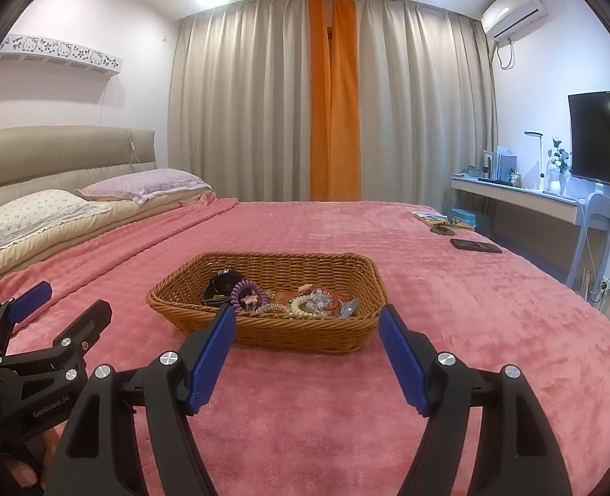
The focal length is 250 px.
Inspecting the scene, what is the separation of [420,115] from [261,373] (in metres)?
2.222

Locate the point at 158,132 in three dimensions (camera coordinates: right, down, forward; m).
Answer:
(-1.348, -1.050, 1.803)

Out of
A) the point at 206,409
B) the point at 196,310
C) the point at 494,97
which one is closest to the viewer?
the point at 206,409

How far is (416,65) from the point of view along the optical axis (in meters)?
1.592

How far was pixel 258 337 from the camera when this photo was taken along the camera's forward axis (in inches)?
10.06

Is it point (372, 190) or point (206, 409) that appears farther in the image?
point (372, 190)

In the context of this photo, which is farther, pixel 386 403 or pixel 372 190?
pixel 372 190

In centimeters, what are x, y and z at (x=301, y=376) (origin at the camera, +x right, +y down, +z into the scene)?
(-0.4, 13.0, 22.7)

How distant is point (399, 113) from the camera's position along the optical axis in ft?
5.841

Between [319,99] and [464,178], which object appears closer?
[464,178]

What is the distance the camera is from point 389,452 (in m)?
0.134

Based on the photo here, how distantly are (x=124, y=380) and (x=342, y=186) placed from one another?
6.662 ft

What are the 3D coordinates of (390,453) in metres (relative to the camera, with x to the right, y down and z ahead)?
(0.065, 0.158, 0.133)

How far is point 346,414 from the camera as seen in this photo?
0.178m

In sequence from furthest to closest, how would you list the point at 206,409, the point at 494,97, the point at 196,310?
the point at 494,97
the point at 196,310
the point at 206,409

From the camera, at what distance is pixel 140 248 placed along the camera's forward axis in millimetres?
605

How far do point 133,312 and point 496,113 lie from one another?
280.5 cm

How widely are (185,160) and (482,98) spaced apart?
293.7cm

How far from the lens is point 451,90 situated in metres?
1.615

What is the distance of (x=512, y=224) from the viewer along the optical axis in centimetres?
152.5

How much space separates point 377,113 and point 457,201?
3.417 ft

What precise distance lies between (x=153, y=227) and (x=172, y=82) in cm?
201.9

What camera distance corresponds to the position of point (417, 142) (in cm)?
183.1
